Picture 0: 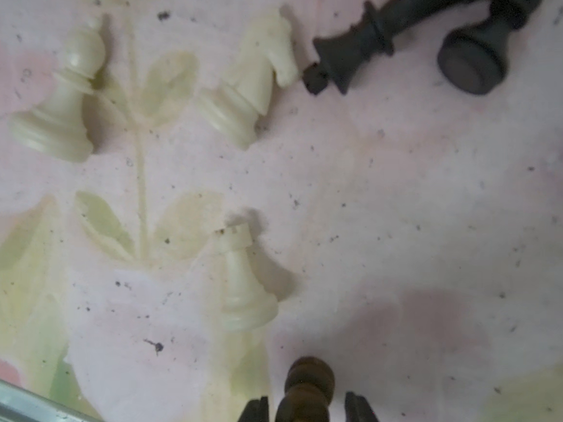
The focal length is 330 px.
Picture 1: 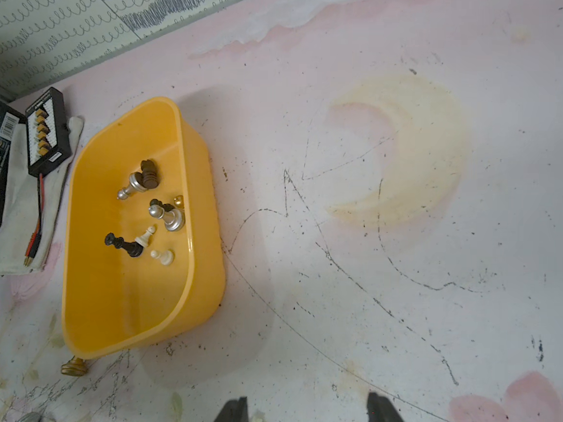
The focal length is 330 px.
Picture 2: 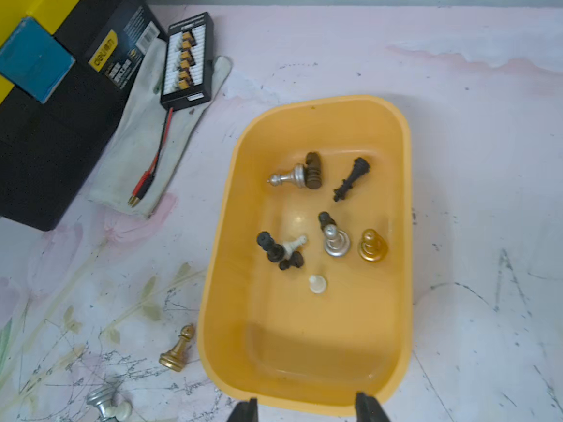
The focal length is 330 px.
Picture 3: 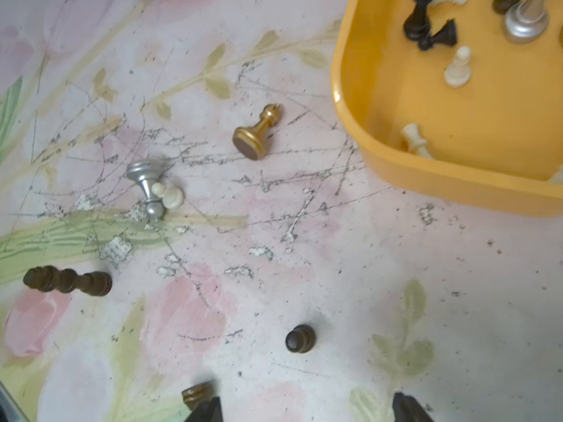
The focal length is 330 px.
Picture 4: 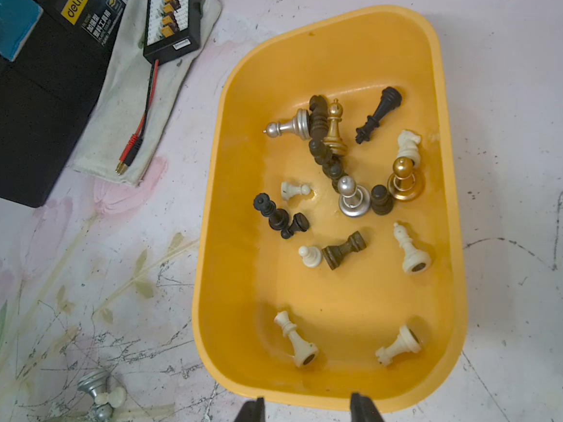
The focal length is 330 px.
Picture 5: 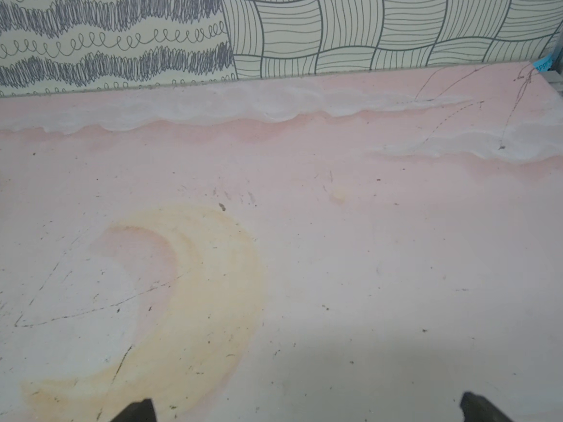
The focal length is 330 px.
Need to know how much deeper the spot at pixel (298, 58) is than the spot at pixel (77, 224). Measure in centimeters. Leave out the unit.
15
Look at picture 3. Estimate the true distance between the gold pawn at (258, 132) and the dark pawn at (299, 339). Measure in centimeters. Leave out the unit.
13
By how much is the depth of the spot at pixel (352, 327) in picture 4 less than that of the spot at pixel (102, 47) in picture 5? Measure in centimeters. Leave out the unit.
18
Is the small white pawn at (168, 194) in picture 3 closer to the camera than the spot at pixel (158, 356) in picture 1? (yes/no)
yes
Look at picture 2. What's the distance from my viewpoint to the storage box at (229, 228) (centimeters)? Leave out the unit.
30
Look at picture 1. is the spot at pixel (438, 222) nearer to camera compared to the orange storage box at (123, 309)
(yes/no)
yes
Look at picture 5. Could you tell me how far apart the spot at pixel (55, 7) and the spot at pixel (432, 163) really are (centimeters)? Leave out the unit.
43
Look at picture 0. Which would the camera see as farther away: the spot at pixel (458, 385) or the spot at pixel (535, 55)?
spot at pixel (458, 385)
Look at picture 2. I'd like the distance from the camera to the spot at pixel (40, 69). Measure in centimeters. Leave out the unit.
40
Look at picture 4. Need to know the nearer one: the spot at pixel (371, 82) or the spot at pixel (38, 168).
spot at pixel (371, 82)
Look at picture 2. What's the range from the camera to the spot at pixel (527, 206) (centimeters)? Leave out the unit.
27
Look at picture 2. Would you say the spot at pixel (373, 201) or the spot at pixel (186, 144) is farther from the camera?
spot at pixel (186, 144)
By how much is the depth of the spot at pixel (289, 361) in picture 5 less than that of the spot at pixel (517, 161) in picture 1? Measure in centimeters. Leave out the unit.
8
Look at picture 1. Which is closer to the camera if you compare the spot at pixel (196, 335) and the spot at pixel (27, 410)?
spot at pixel (196, 335)
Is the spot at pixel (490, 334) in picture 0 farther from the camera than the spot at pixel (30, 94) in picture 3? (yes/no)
no
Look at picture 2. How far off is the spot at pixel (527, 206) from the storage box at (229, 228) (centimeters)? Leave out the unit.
26
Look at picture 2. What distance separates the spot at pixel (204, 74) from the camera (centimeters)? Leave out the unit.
45
